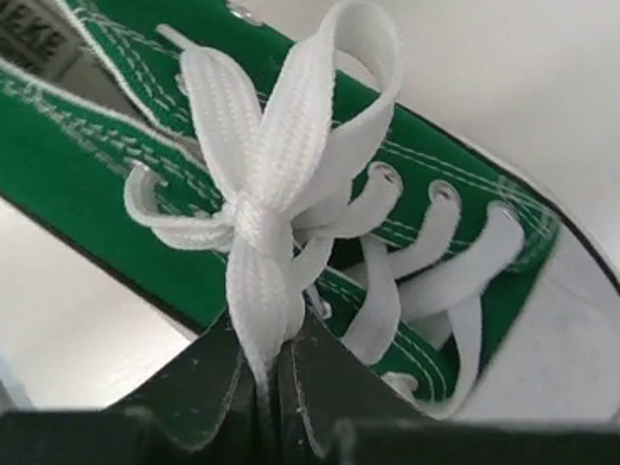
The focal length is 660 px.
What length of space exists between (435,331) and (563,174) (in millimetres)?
137

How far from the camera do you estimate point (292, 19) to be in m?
0.283

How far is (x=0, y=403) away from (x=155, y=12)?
233 mm

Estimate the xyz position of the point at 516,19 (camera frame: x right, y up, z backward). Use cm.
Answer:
(8.8, 9.1, -28.1)

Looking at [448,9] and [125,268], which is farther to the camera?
[448,9]

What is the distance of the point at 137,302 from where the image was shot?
30.0cm

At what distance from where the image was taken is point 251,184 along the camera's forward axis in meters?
0.114

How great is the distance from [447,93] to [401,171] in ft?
0.378

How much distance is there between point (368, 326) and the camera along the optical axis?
0.541 ft

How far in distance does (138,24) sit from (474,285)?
0.378 feet

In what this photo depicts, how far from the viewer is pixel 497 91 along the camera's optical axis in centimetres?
28.5

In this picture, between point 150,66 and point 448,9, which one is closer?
point 150,66

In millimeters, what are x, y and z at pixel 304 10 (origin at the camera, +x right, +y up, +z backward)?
(-3, 96, -283)

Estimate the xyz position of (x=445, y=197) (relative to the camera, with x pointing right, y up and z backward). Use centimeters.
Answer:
(3.8, 1.0, -18.9)

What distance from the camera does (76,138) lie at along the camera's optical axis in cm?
14.3

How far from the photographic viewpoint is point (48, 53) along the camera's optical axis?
0.152 meters

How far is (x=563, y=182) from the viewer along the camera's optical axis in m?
0.289

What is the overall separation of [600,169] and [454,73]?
0.249ft

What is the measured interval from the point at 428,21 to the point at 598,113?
0.083m

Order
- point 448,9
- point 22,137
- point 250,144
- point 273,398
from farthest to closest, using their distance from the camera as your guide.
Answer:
point 448,9, point 22,137, point 250,144, point 273,398

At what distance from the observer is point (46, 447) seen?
0.033 meters

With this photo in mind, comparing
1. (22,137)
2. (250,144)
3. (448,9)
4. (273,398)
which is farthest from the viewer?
(448,9)

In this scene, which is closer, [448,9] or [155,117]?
[155,117]
